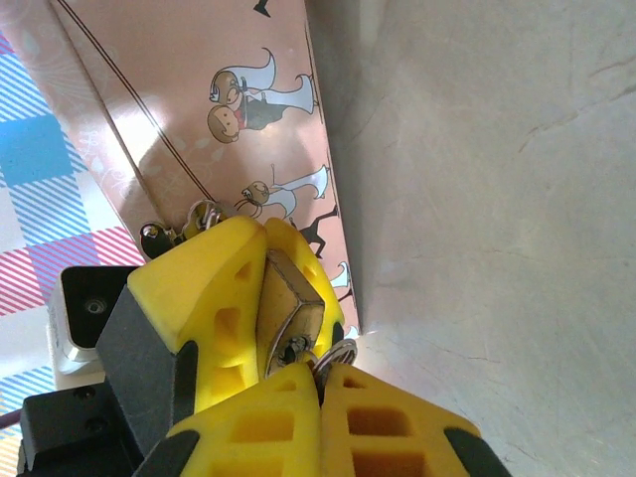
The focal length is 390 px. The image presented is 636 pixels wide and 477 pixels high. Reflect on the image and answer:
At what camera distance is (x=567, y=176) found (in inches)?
2.92

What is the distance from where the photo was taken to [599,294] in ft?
0.243

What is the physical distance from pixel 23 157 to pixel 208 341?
1.985 ft

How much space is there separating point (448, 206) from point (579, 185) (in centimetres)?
4.4

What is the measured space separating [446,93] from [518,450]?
10.3 cm

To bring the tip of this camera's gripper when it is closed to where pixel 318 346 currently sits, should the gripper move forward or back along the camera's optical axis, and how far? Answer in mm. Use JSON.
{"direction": "forward", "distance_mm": 27}

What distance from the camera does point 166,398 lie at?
0.089 metres

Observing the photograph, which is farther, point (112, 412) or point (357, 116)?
point (357, 116)

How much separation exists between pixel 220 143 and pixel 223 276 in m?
0.057

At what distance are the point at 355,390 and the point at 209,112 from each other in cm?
9.9

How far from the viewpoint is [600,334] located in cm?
7.6

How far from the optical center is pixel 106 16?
0.108 metres

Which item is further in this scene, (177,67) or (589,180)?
(177,67)

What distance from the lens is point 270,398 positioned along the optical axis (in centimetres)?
7.3

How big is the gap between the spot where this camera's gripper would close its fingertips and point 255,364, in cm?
2.2

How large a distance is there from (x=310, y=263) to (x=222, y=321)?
3.1 cm

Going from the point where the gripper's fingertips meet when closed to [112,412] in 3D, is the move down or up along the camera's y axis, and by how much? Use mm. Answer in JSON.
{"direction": "down", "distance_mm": 21}

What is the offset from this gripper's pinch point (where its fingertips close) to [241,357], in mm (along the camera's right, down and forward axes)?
(-20, -4, 10)

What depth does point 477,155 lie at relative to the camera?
0.321 ft

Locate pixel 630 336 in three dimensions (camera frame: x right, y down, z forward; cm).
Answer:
(5.8, 1.7, 7.0)

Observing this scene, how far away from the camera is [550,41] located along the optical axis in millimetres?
71

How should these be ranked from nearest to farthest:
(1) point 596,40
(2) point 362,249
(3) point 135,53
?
(1) point 596,40
(3) point 135,53
(2) point 362,249

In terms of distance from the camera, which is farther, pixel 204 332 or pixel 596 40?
pixel 204 332

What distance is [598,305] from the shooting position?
2.94 inches

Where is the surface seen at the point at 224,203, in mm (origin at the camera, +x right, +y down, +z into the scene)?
(-33, -13, 142)

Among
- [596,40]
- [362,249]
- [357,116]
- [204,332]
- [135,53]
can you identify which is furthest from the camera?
[362,249]

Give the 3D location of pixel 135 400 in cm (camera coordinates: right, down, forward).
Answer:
(-4.5, 4.1, 9.9)
